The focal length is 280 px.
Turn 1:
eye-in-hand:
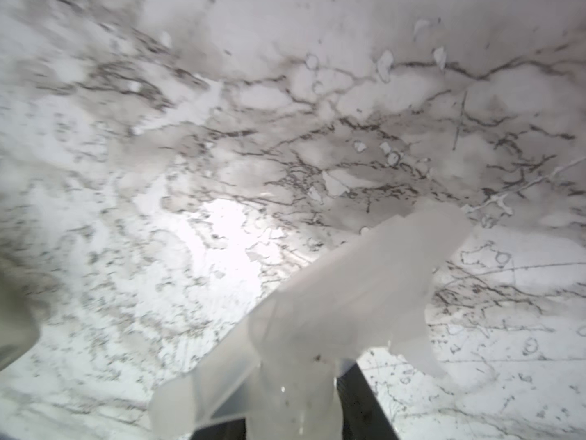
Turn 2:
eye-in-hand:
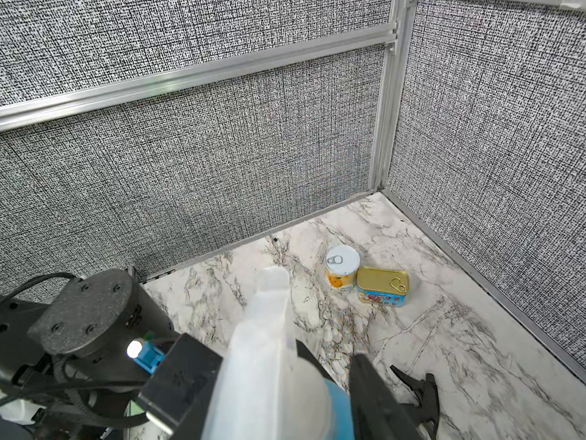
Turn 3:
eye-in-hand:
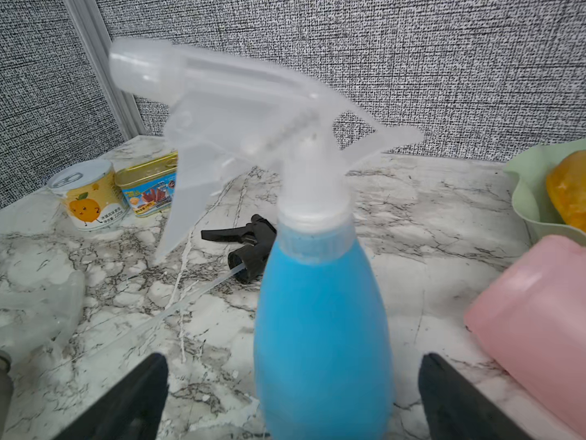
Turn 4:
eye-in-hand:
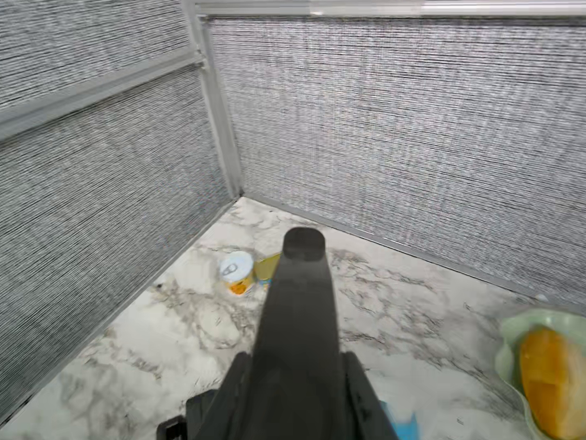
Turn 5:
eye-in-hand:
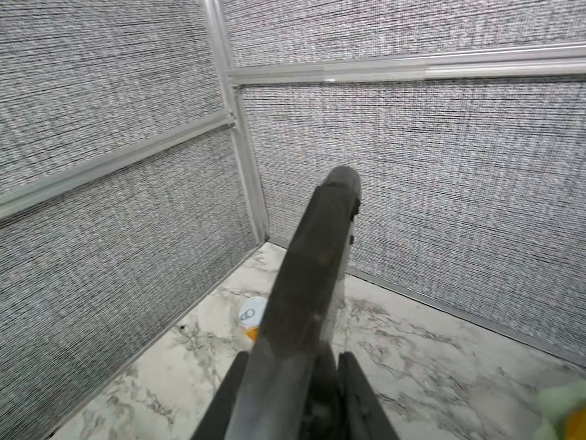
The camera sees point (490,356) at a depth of 50.7 cm.
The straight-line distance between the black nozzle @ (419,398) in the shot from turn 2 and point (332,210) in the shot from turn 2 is 47.4 cm.
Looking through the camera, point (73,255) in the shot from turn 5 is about 53.7 cm away.
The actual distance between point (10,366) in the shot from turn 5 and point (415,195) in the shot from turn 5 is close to 81.3 cm.
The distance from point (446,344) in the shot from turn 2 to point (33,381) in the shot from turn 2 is 57.9 cm.
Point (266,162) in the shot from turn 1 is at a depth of 11.8 cm.
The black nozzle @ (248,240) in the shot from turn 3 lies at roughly 30.8 cm from the camera.
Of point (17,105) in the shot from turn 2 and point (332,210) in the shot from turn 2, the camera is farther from point (332,210) in the shot from turn 2.
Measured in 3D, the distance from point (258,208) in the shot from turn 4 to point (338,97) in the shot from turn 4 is 38.1 cm.
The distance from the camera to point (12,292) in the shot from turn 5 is 48.0 cm.
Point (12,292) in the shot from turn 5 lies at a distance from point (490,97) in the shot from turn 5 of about 83.4 cm.
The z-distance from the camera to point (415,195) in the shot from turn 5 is 55.8 cm.
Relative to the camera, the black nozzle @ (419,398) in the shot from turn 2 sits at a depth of 44.7 cm.
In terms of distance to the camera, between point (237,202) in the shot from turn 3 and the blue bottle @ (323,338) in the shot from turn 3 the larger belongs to point (237,202) in the shot from turn 3.
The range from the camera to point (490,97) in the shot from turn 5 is 40.7 cm.
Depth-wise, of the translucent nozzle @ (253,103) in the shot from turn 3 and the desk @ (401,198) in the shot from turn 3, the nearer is the translucent nozzle.
